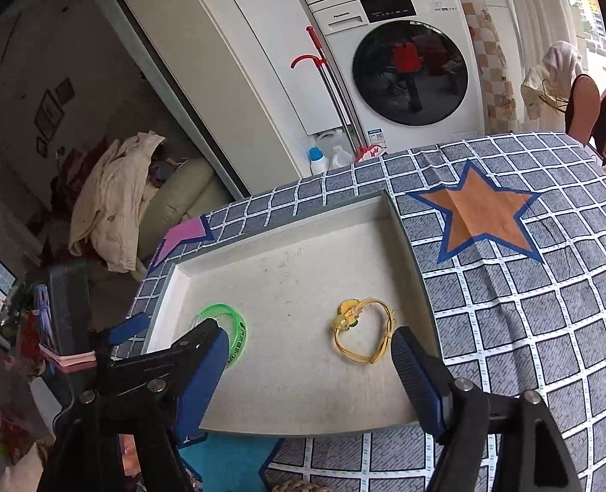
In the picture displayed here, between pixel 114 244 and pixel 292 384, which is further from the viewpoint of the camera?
pixel 114 244

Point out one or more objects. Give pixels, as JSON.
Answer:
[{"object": "gold bracelet", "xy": [361, 333]}, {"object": "cloth", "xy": [553, 314]}]

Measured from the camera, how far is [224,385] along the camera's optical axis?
213mm

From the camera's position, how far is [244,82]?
779mm

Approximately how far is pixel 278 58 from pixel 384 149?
2.070 feet

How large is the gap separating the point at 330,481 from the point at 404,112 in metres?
1.220

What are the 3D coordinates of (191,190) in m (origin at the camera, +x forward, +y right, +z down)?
(0.963, -0.436, -0.223)

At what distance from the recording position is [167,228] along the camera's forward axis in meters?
0.881

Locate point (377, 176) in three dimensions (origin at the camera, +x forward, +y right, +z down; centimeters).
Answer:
(32.8, 9.7, -9.2)

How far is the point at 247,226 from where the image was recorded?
0.382 meters

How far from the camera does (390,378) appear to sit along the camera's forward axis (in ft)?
0.537

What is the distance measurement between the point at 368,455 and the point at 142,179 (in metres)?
1.176

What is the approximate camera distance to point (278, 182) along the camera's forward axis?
3.622 feet

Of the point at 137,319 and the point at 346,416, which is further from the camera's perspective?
the point at 137,319

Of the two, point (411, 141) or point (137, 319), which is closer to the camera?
point (137, 319)

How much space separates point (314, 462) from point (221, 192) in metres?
1.198

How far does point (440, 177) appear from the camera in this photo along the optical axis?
27.8 cm

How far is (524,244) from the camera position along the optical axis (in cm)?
17.9
